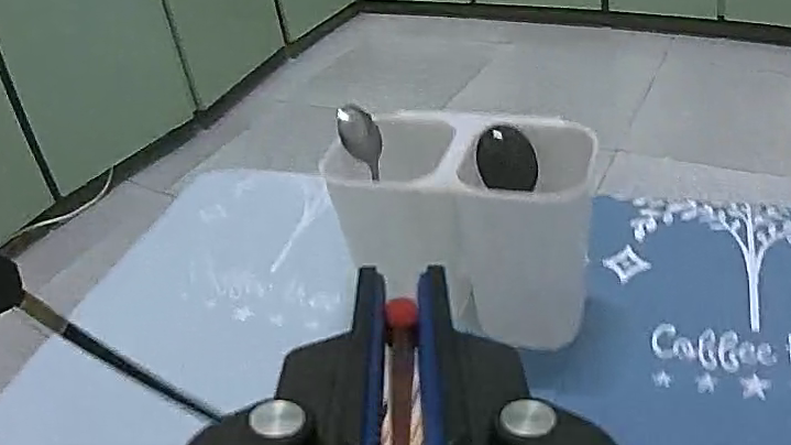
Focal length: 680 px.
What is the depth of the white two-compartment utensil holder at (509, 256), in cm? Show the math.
Actual size ≈ 14.0 cm
Edges: (338, 216), (586, 236)
Size in the image = √((586 − 338)² + (236 − 216)²) = 249 px
Distance = focal length × actual size / size in the image = 680 × 14.0 / 249 = 38.2 cm
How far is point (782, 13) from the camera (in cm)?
171.3
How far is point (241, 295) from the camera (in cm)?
48.2
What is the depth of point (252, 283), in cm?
49.0
